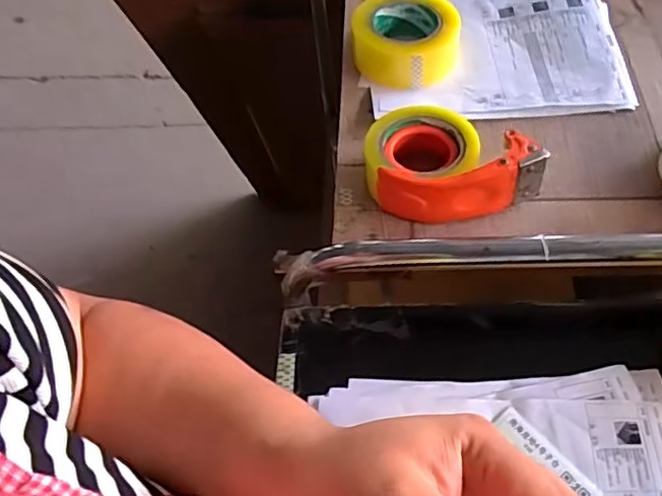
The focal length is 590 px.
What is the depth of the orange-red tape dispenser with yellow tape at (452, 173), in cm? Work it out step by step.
Edges: (364, 142), (538, 192)
Actual size ≈ 17.9 cm
Size in the image = sqrt((538 - 364)^2 + (192 - 142)^2) = 181 px
Depth = focal length * actual size / size in the image = 590 * 17.9 / 181 = 58.3 cm
